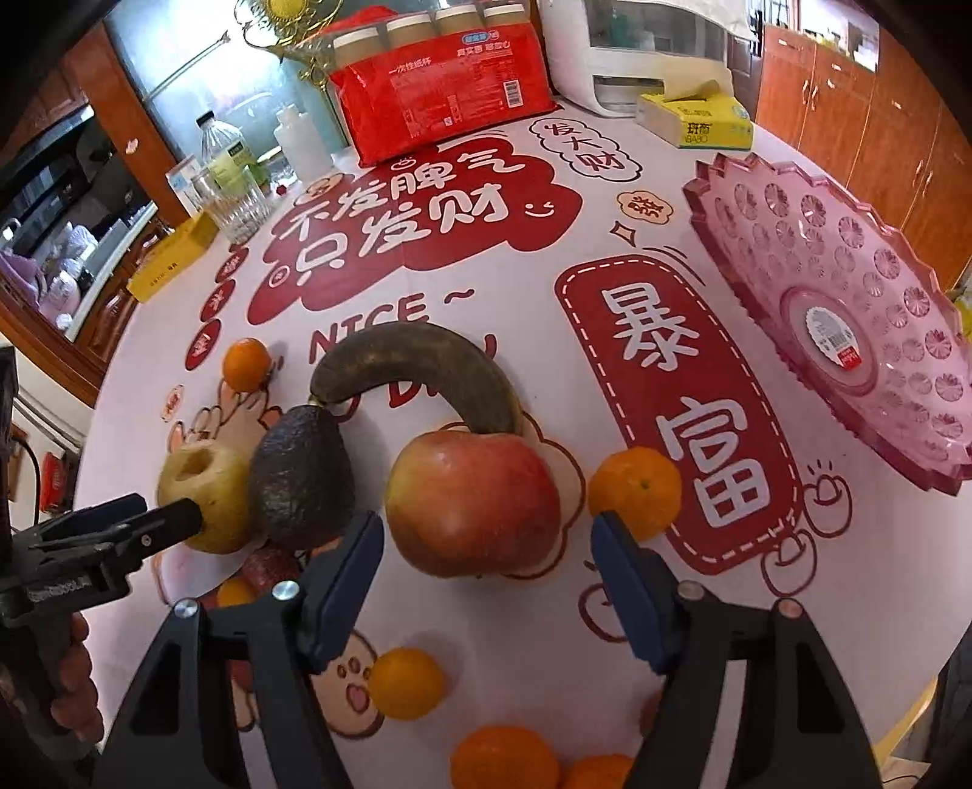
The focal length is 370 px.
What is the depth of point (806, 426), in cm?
15.8
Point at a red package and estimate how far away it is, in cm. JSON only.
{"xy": [400, 110], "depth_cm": 32.7}
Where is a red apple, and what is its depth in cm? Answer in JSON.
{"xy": [471, 505], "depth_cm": 11.9}
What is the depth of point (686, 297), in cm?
21.2
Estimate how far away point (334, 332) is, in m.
0.250
